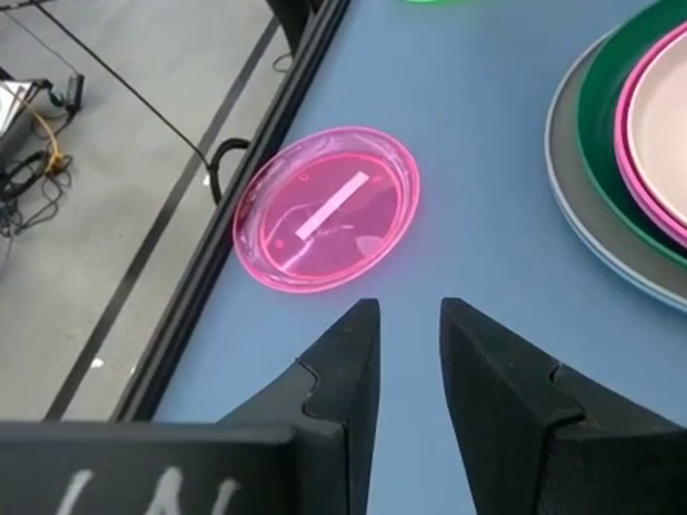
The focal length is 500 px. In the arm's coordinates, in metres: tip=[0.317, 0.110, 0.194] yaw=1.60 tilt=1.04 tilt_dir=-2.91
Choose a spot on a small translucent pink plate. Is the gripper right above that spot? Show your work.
Small translucent pink plate: at (327, 212)
Where the gripper would land: (505, 496)
Gap right in the image ≈ -0.105 m
Gap up in the image ≈ 0.212 m
Image right, in the arm's axes = (cos(yaw), sin(yaw)) = (cos(1.60), sin(1.60)) = (-0.029, 1.000)
Image up, in the arm's axes = (-sin(yaw), cos(yaw)) = (-1.000, -0.029)
Move = gap right · image right + gap up · image up = -0.105 · (-0.029, 1.000) + 0.212 · (-1.000, -0.029) = (-0.209, -0.111) m
Goal = tip + move = (0.317, 0.110) + (-0.209, -0.111) = (0.108, -0.001) m
Length of the move = √((-0.209)² + (-0.111)²) = 0.237 m
Lined up (within 0.02 m)? 0.237 ≥ 0.02, so no
